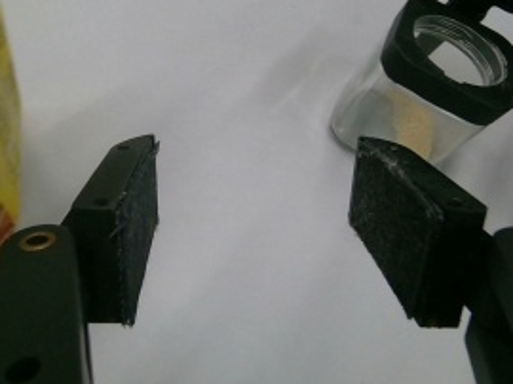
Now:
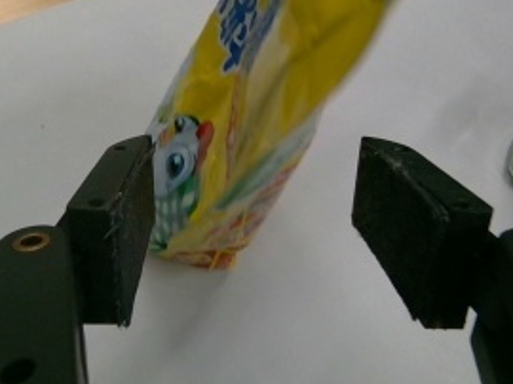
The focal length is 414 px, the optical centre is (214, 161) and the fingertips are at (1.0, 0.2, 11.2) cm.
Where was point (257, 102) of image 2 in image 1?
out of view
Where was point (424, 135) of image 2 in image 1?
[248, 99]
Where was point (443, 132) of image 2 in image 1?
[269, 92]
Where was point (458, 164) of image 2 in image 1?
[280, 123]
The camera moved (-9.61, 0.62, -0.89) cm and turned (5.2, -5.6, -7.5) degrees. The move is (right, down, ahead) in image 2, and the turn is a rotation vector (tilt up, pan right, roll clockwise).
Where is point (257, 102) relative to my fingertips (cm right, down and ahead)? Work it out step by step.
Same point in image 1: out of view, so can't triangulate
Estimated depth ≈ 11.0 cm
Right of the camera = (x − centre x) × depth / focal length = (257 − 214) × 11.0 / 414 = 1.1 cm
Down from the camera = (y − centre y) × depth / focal length = (102 − 161) × 11.0 / 414 = -1.6 cm
Offset = (right, down, depth) − fingertips = (1.1, -1.6, 11.0) − (1.0, 0.2, 11.2) = (0.1, -1.8, -0.2) cm
Would closing now pinch that exact spot? maybe
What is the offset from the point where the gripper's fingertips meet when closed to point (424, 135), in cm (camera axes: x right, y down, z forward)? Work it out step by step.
Same point in image 1: (248, 99)
Lens distortion: small
With the camera's turn undone = (248, 99) rotated by (-5.2, 5.6, 7.5) degrees = (294, 144)
Parallax in x = 294 − 424 = -130 px
Pixels from centre = 294 − 214 = 80 px
Depth = (focal length × move right − pixels from centre × move ahead) / parallax = (414 × (-9.61) − 80 × (-0.89)) / (-130) = (-3978.54 − (-71.2)) / (-130) = -3907.34 / (-130) = 30.1 cm
Right of the camera = (x − centre x) × depth / focal length = (424 − 214) × 30.1 / 414 = 15.3 cm
Down from the camera = (y − centre y) × depth / focal length = (135 − 161) × 30.1 / 414 = -1.9 cm
Offset = (right, down, depth) − fingertips = (15.3, -1.9, 30.1) − (1.0, 0.2, 11.2) = (14.3, -2.1, 18.9) cm
Would closing now pinch that exact spot? no
